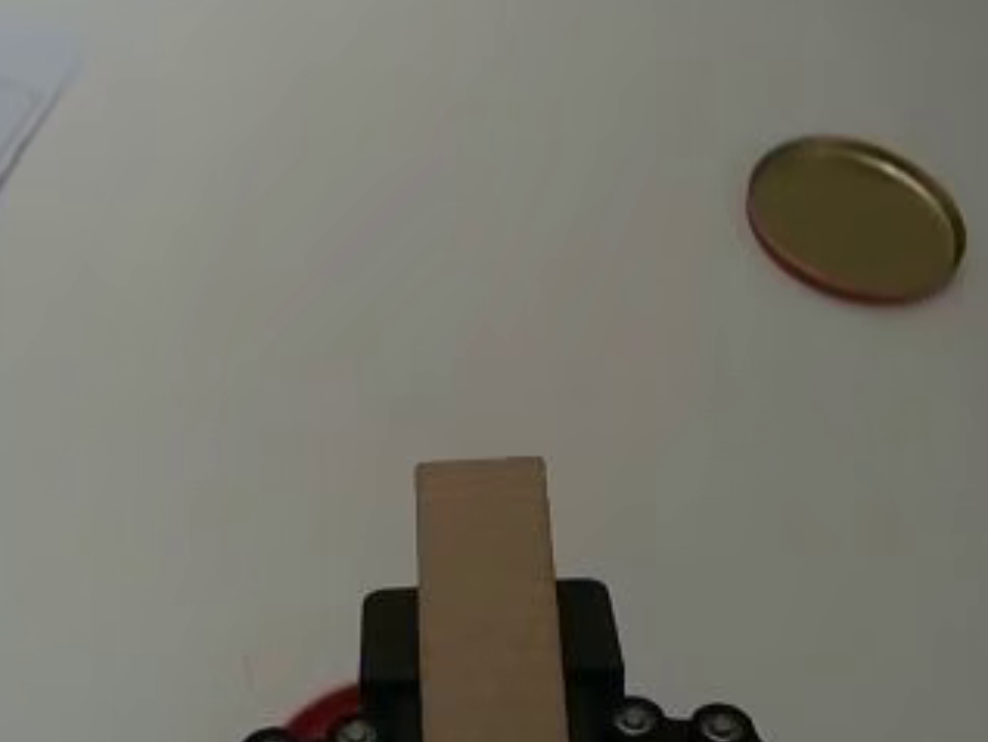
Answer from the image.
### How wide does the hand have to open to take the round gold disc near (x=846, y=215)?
6 cm

